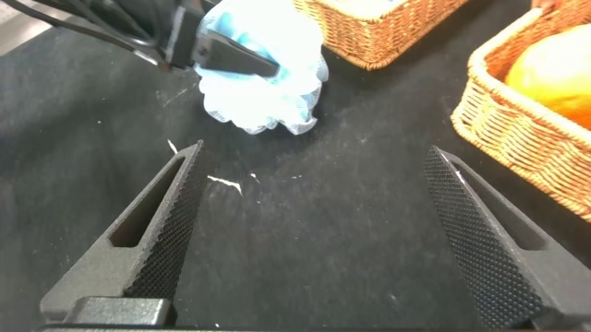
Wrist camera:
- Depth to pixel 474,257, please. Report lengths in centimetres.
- roughly 9.2 centimetres
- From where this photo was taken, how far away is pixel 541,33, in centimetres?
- roughly 25.6 centimetres
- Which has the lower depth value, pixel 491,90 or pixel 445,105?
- pixel 491,90
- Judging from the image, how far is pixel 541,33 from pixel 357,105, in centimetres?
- roughly 16.6 centimetres
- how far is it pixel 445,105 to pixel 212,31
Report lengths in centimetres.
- roughly 22.5 centimetres
